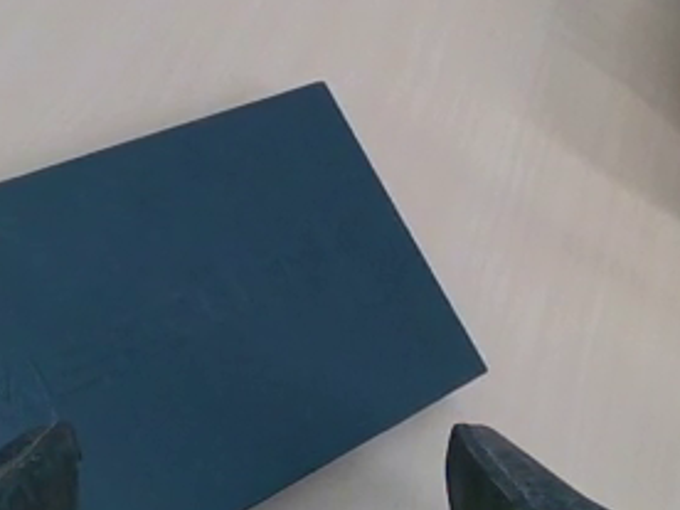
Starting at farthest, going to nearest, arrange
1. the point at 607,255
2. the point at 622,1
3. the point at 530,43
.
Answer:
the point at 622,1
the point at 530,43
the point at 607,255

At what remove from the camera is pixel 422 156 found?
330 mm

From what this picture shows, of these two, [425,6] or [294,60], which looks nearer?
[294,60]

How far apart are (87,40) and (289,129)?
68 millimetres

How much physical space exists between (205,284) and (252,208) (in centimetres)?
2.7

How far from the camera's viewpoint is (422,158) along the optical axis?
0.33m

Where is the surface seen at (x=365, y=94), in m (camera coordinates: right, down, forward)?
(0.008, -0.053, 0.330)

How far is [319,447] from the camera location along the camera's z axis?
0.24 m

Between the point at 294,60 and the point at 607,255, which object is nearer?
the point at 294,60

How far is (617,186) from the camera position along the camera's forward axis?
1.206 ft

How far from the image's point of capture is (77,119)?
0.909 ft

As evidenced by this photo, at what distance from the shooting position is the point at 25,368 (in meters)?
0.22

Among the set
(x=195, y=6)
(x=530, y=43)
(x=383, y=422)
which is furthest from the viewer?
(x=530, y=43)

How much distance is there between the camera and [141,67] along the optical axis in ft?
0.96

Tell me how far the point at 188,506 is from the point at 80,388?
0.04 meters

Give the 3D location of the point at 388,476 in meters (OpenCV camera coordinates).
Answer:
(0.014, 0.064, 0.275)

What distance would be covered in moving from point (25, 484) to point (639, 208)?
11.59 inches

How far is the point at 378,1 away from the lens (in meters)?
0.35

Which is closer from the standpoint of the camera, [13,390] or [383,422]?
[13,390]

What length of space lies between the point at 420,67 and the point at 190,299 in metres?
0.14

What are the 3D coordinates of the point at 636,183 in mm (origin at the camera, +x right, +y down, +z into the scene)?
(112, -26, 373)

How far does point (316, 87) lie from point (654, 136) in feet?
0.54

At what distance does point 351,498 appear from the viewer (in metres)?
0.27
